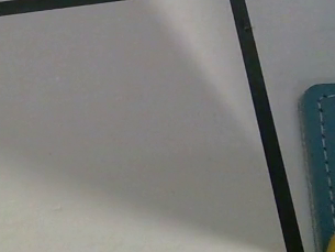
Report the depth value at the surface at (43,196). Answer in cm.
9.8 centimetres.

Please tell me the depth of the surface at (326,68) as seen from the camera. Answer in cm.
11.4 centimetres.

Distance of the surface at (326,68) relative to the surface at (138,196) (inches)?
2.2 inches.

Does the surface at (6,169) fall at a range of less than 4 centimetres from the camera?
No.

